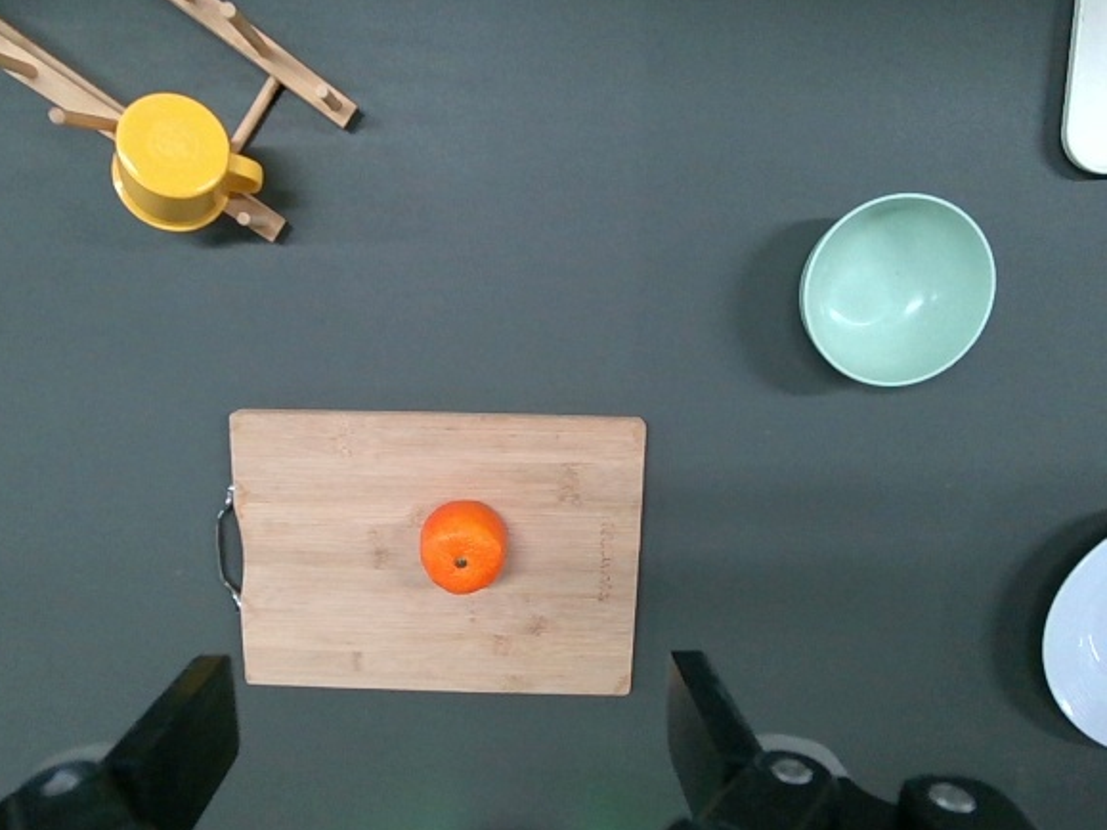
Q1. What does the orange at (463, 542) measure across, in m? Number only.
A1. 0.063

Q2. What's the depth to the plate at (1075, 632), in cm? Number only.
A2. 59.7

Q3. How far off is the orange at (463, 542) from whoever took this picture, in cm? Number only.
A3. 54.7

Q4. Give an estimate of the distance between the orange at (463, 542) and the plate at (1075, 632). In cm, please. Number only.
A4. 50.4

